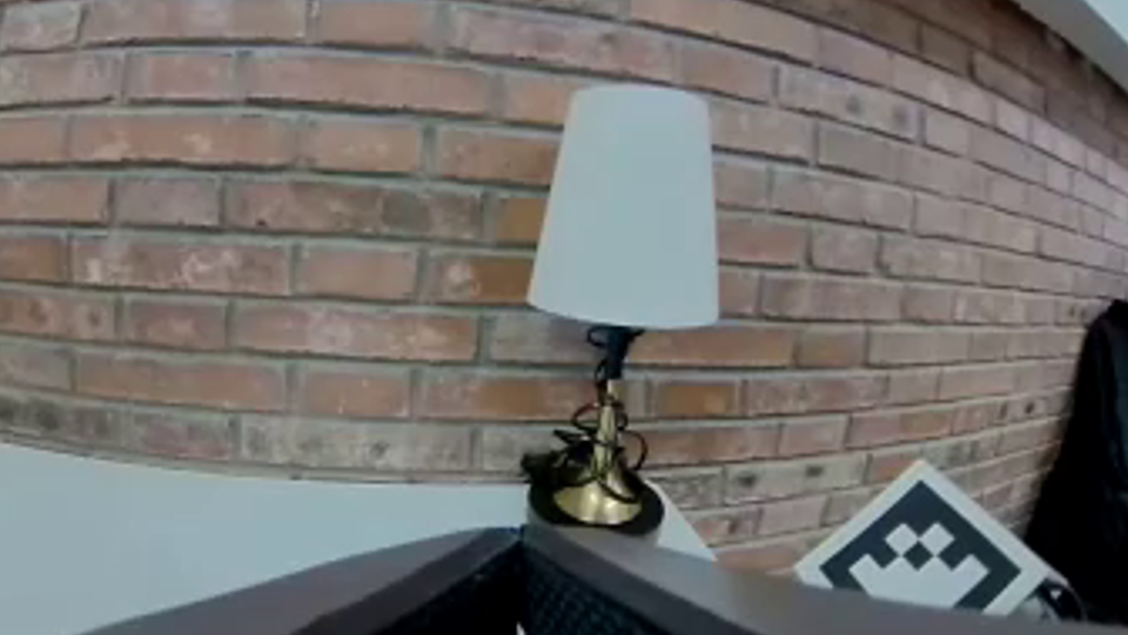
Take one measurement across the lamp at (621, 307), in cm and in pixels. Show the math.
True span ≈ 14.2 cm
Edges: (528, 295), (714, 319)
Span in pixels = √((714 - 528)² + (319 - 295)²) = 188 px
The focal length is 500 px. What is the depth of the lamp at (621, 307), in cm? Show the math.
Depth = focal length · true span / span in pixels = 500 · 14.2 / 188 = 37.8 cm
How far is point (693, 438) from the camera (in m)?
0.543
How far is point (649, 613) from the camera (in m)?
0.071
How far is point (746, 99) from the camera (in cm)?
49.1
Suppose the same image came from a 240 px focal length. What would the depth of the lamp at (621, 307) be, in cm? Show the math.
Depth = focal length · true span / span in pixels = 240 · 14.2 / 188 = 18.1 cm
